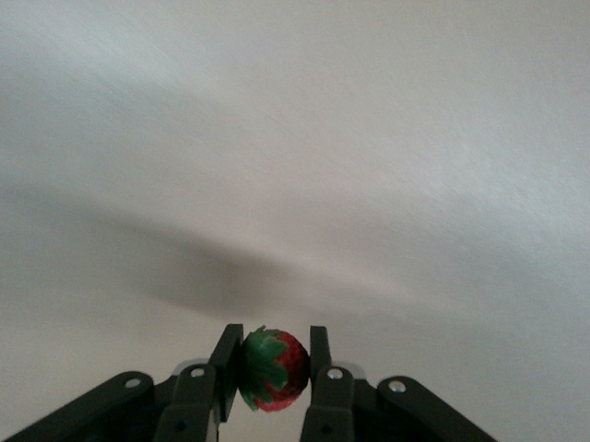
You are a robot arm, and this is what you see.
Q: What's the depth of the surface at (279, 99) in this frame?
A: 7.3 in or so.
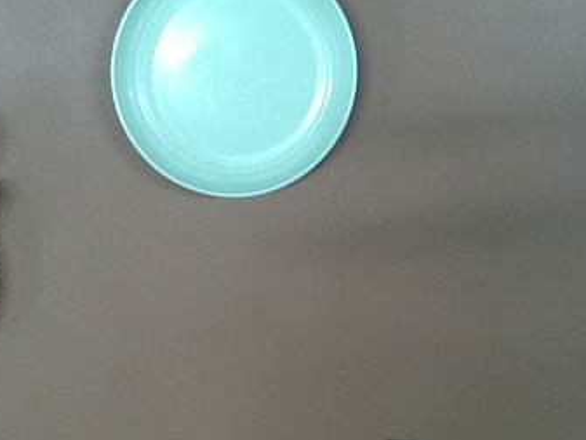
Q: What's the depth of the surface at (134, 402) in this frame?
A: 24.6 in or so.
